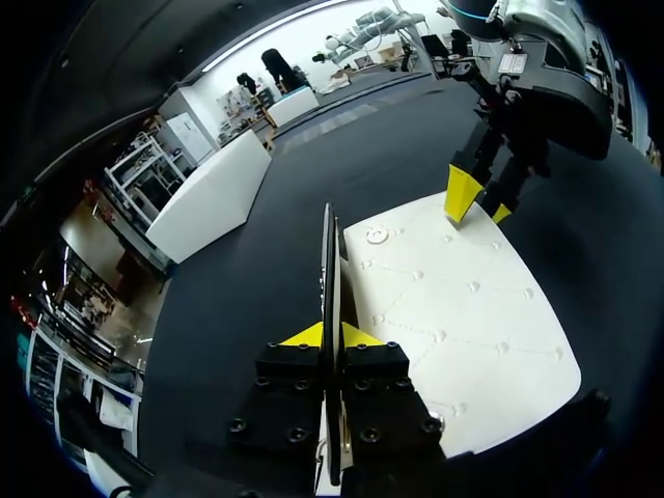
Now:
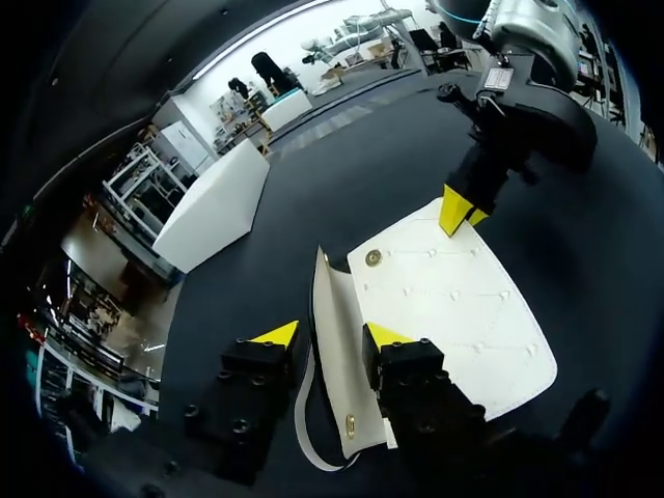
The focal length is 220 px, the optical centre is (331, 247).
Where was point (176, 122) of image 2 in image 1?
[182, 114]
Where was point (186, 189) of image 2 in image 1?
[186, 179]
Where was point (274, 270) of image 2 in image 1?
[267, 262]
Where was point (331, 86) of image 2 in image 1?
[339, 86]
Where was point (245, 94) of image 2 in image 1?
[253, 90]
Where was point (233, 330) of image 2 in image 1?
[220, 323]
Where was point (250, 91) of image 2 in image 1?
[258, 87]
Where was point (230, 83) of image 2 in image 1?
[239, 78]
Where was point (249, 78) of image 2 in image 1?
[258, 74]
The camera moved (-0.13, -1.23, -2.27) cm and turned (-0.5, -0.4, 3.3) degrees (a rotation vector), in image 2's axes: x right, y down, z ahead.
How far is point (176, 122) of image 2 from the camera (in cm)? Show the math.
Match in image 1: (182, 114)
Lens distortion: too large to triangulate
Depth ≈ 356.6 cm
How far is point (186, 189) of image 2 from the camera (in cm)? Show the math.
Match in image 1: (186, 179)
Lens distortion: too large to triangulate
Depth ≈ 335.7 cm
